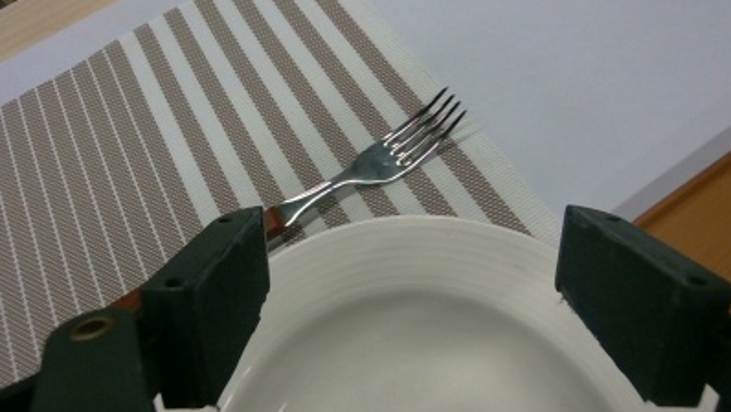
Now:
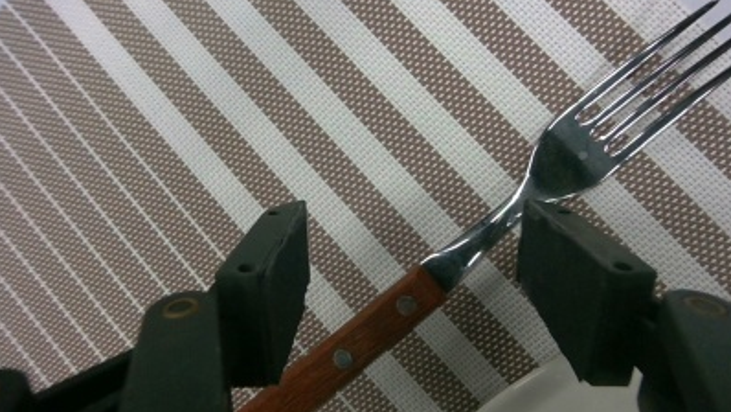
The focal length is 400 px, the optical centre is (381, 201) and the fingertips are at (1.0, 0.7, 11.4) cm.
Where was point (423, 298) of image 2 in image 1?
[271, 225]
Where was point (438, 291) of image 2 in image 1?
[280, 222]
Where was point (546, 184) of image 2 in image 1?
[359, 174]
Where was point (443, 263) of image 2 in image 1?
[289, 207]
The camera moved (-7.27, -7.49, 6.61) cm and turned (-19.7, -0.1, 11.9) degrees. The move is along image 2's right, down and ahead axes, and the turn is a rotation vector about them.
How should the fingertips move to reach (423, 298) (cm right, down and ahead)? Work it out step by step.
Match in image 1: (271, 225)
Lens distortion: small
Without the rotation = (271, 225) rotated by (19.7, 0.1, -11.9) degrees = (261, 109)
Parallax in y = 109 - 298 = -189 px
Pixels from centre = 109 - 201 = -92 px
Depth = (focal length * move down - pixels from centre * move ahead) / parallax = (400 * (-7.49) - (-92) * 6.61) / (-189) = (-2996 - (-608.12)) / (-189) = -2387.88 / (-189) = 12.6 cm
Right of the camera = (x - centre x) * depth / focal length = (423 - 381) * 12.6 / 400 = 1.3 cm
Down from the camera = (y - centre y) * depth / focal length = (298 - 201) * 12.6 / 400 = 3.1 cm
From the fingertips = (right, down, depth) - fingertips = (1.3, 3.1, 12.6) - (1.0, 0.7, 11.4) = (0.3, 2.4, 1.2) cm
If I closed now, would that point be between the fingertips? no
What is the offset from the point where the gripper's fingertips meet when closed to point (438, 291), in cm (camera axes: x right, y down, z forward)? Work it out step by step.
Match in image 1: (280, 222)
Lens distortion: small
Without the rotation = (280, 222) rotated by (19.7, 0.1, -11.9) degrees = (269, 104)
Parallax in y = 104 - 291 = -187 px
Pixels from centre = 104 - 201 = -97 px
Depth = (focal length * move down - pixels from centre * move ahead) / parallax = (400 * (-7.49) - (-97) * 6.61) / (-187) = (-2996 - (-641.17)) / (-187) = -2354.83 / (-187) = 12.6 cm
Right of the camera = (x - centre x) * depth / focal length = (438 - 381) * 12.6 / 400 = 1.8 cm
Down from the camera = (y - centre y) * depth / focal length = (291 - 201) * 12.6 / 400 = 2.8 cm
From the fingertips = (right, down, depth) - fingertips = (1.8, 2.8, 12.6) - (1.0, 0.7, 11.4) = (0.8, 2.1, 1.2) cm
If I closed now, would that point be between the fingertips? no
